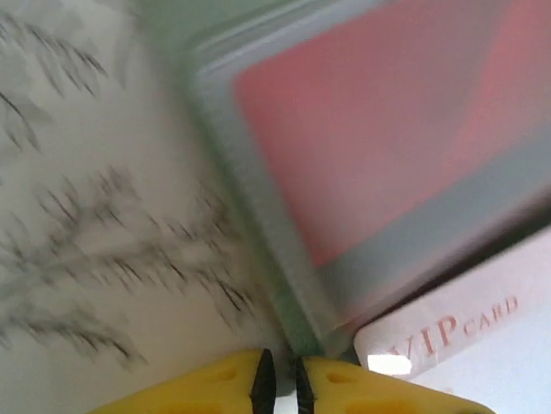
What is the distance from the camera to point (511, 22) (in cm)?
9.3

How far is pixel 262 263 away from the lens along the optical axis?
0.089 metres

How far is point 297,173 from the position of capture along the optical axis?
8.6 cm

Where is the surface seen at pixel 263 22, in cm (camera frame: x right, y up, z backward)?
(-0.2, 3.4, -8.0)

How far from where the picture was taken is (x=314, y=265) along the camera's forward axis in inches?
3.57

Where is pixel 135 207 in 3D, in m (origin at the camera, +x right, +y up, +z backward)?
(-0.026, 0.000, -0.080)

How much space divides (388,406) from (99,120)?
0.223 feet

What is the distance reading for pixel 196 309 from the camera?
8.7 centimetres

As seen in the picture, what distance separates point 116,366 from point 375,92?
7.5cm

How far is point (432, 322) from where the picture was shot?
0.092 m

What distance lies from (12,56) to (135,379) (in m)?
0.063

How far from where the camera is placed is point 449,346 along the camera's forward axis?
9.4 cm

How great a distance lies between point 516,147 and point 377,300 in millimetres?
48

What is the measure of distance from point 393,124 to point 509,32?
3.4 centimetres

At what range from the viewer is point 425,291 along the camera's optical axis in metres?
0.099

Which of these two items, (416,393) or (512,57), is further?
(512,57)

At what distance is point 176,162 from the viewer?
0.264 feet

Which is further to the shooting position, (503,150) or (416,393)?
(503,150)

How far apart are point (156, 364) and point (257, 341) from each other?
2.1 centimetres

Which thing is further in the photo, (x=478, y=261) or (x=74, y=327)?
(x=478, y=261)

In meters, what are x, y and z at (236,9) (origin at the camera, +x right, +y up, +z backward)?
(-0.007, 0.036, -0.078)
